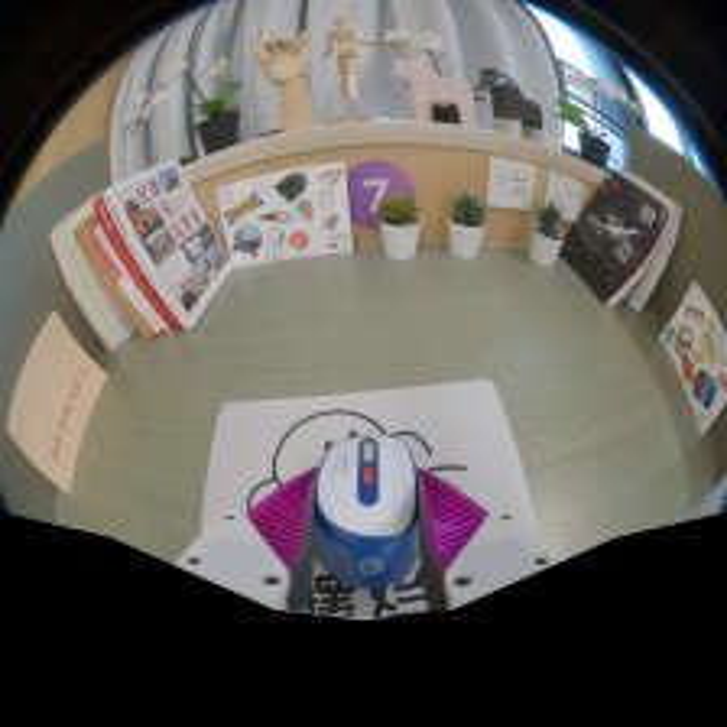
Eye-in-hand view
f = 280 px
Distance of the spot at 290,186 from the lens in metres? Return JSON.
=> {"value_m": 0.357}
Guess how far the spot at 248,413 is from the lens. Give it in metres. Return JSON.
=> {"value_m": 0.246}
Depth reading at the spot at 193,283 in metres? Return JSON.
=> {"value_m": 0.337}
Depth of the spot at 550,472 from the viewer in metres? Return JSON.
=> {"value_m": 0.185}
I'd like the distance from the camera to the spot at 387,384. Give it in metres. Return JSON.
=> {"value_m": 0.259}
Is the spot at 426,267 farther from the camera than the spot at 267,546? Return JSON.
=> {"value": true}
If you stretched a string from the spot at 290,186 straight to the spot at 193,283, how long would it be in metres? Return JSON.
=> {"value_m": 0.203}
